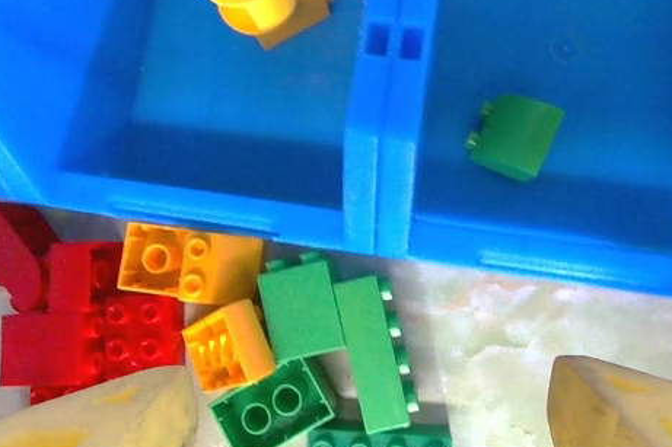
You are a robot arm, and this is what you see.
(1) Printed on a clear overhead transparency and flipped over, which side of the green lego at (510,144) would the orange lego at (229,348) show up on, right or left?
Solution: Right.
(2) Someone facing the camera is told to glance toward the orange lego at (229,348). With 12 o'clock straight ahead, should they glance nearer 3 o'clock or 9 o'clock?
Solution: 3 o'clock.
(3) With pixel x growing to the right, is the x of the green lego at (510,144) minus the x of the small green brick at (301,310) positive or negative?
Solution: Positive.
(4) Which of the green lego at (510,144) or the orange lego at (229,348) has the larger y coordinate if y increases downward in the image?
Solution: The orange lego.
